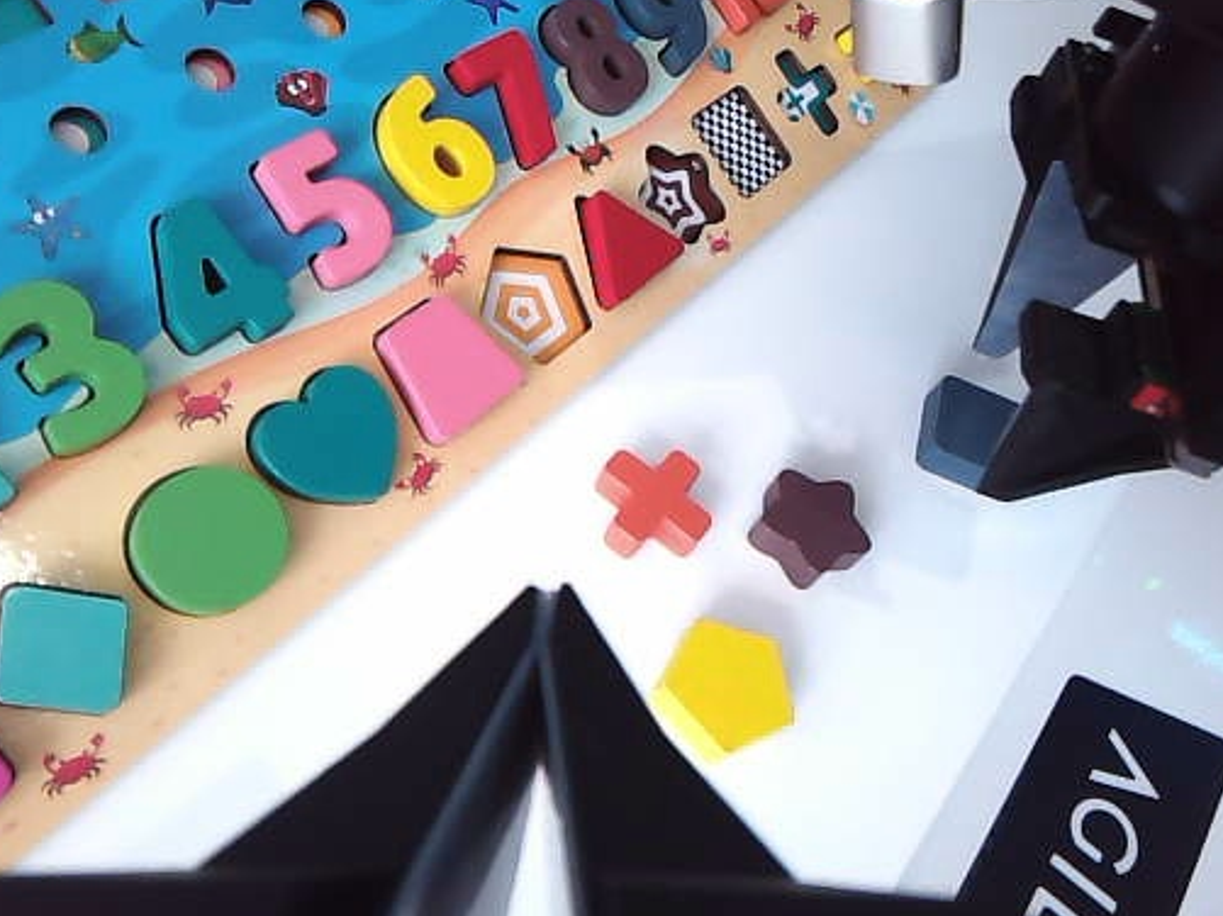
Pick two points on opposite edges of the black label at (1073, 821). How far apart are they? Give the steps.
Actual size ≈ 6.4 cm
Edges: (1012, 791), (1188, 879)
Size in the image = √((1188 - 1012)² + (879 - 791)²) = 197 px
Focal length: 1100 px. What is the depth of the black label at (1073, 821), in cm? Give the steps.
Depth = focal length · actual size / size in the image = 1100 · 6.4 / 197 = 35.7 cm
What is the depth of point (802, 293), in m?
0.394
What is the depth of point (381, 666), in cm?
29.5
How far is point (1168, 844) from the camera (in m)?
0.356
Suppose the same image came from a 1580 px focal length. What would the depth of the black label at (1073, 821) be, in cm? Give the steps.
Depth = focal length · actual size / size in the image = 1580 · 6.4 / 197 = 51.3 cm
